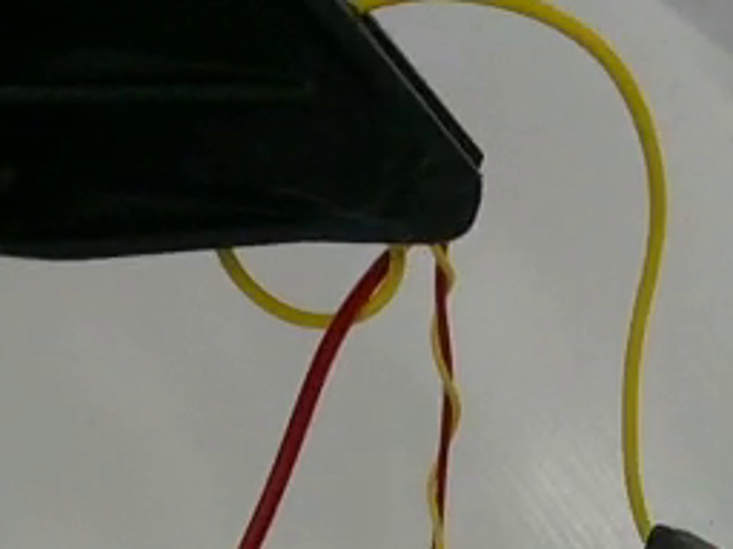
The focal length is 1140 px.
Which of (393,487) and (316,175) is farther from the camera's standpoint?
(393,487)

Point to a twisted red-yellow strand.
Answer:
(436, 490)

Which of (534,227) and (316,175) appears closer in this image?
(316,175)

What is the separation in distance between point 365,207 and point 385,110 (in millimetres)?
16

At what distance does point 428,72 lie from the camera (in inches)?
23.30

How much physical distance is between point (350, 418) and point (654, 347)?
132 mm

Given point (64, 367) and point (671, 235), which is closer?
point (671, 235)

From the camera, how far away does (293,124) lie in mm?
173

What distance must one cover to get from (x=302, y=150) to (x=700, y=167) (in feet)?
1.182

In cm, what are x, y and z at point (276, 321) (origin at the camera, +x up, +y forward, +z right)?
(-2.3, 53.8, -4.3)

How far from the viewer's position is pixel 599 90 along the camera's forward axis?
0.544 metres

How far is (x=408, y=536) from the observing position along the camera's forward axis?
451 millimetres

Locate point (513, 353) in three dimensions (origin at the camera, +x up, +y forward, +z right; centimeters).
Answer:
(-3.4, 48.2, 6.2)

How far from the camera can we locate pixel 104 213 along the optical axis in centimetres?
16.8

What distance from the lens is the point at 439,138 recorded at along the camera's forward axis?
0.594ft

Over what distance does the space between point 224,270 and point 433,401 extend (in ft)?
0.469

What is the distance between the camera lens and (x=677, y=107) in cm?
52.1

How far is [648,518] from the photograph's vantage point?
41.9 centimetres
